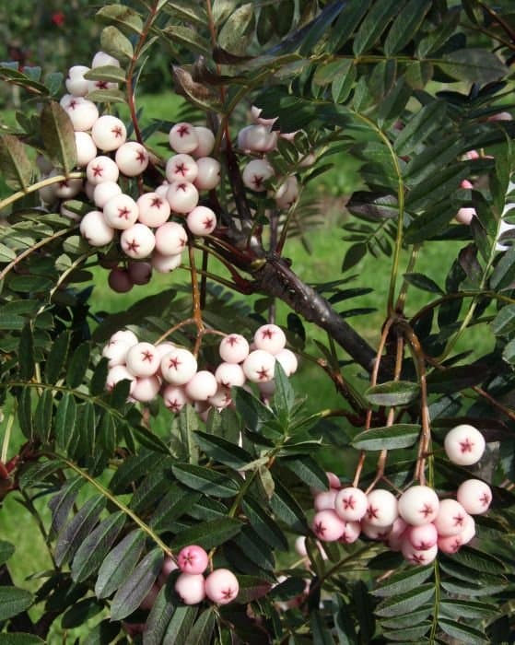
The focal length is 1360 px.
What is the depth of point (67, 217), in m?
0.369
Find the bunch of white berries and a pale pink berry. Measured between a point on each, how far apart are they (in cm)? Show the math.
Bunch of white berries: pixel (185, 372), depth ≈ 35.3 cm
Pale pink berry: pixel (464, 445), depth ≈ 32.8 cm
Difference in the image plane ≈ 7.1 cm
Depth difference = 35.3 - 32.8 = 2.5 cm
Distance = √(difference in the image plane² + depth difference²) = √(7.1² + 2.5²) = 7.5 cm
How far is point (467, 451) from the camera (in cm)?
32.8
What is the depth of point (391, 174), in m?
0.358
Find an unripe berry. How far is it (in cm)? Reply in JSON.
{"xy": [418, 505], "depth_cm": 32.3}
